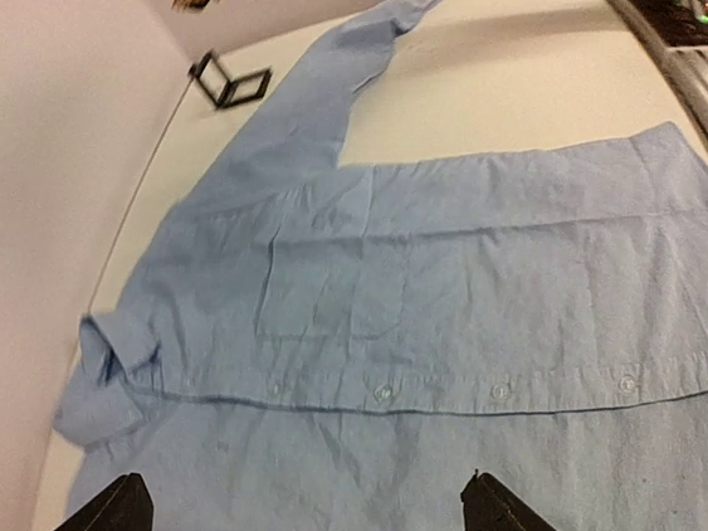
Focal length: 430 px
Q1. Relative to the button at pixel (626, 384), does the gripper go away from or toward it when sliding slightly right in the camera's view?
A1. Toward

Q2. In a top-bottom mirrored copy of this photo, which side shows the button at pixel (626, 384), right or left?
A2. Right

